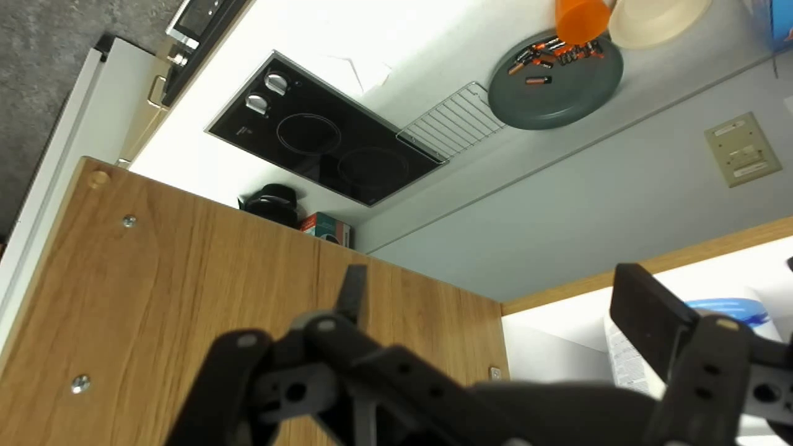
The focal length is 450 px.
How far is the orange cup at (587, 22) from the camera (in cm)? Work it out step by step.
True span ≈ 8.3 cm
Opposite edges: (556, 22), (608, 22)
Span in the image = 608 − 556 = 52 px
Distance from the camera = focal length × true span / span in the image = 450 × 8.3 / 52 = 71.8 cm
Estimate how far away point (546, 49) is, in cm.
85.5
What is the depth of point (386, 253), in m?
1.331
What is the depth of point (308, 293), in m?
0.378
